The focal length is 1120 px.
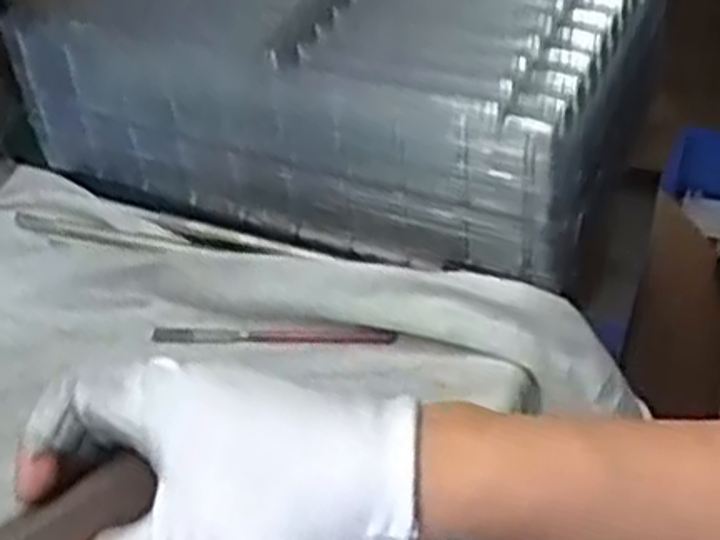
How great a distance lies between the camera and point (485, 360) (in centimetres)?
47.2

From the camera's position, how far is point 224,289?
498 millimetres

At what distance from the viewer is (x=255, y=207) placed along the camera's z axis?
0.531 metres

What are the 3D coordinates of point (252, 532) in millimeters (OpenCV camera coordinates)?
(-32, 77, 331)

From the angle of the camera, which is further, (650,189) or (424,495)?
(650,189)

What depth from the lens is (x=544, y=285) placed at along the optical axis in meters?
0.487

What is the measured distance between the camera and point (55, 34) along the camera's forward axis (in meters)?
0.532

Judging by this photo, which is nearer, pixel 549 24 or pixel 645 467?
pixel 645 467

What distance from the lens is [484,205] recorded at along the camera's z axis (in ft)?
1.533

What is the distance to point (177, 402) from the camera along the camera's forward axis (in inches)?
13.36

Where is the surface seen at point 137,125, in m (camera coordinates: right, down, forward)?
(-0.106, -0.069, 0.529)

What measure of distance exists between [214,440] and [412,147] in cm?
18.1

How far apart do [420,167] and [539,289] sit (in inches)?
2.91

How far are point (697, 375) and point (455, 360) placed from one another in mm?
735

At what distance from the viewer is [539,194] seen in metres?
0.456

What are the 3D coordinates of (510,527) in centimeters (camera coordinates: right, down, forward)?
(4.7, 8.1, 35.2)

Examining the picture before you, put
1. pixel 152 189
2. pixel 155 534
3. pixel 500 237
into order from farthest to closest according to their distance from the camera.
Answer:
pixel 152 189 → pixel 500 237 → pixel 155 534

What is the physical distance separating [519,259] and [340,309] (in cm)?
8.0

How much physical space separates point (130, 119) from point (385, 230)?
0.439 ft

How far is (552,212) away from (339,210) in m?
0.100

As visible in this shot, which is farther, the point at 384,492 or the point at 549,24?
the point at 549,24

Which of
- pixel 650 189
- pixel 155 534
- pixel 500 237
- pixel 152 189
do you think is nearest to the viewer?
pixel 155 534

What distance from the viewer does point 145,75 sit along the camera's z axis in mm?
512
